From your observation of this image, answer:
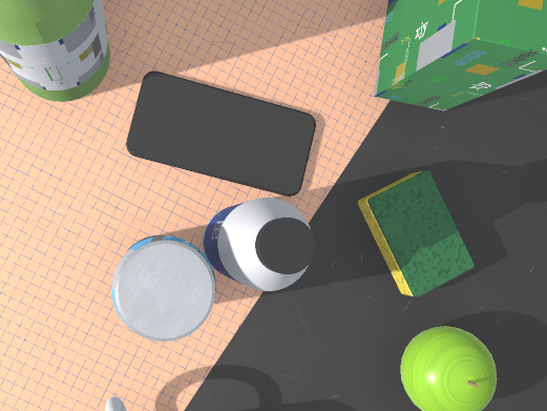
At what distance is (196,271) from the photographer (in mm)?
356

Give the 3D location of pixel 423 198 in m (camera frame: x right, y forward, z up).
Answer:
(0.116, 0.510, 0.006)

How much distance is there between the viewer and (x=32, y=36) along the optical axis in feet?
1.064

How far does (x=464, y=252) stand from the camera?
51.5cm

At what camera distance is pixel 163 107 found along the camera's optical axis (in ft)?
1.620

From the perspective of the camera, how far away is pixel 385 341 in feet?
1.738

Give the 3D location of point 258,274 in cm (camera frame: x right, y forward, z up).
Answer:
(-0.9, 36.8, -4.0)

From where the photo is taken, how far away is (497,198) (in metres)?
0.556

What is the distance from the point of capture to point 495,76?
441 mm

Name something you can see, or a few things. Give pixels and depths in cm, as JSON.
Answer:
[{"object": "phone", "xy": [221, 134], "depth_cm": 50.2}, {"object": "bottle", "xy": [257, 243], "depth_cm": 34.1}, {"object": "box", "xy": [480, 14], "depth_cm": 38.1}]

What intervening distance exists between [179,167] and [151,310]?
0.564 ft

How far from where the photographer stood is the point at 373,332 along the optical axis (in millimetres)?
528
